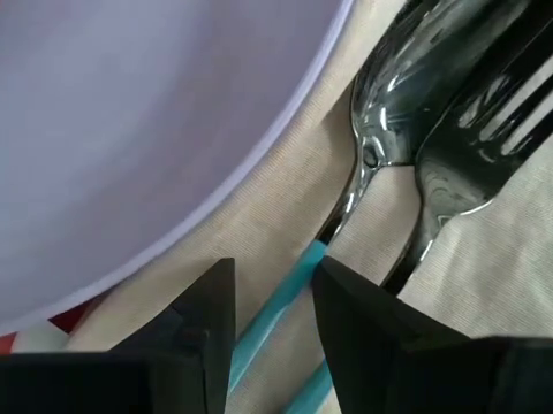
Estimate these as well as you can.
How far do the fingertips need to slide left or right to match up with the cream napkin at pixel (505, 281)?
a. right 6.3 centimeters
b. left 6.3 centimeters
a.
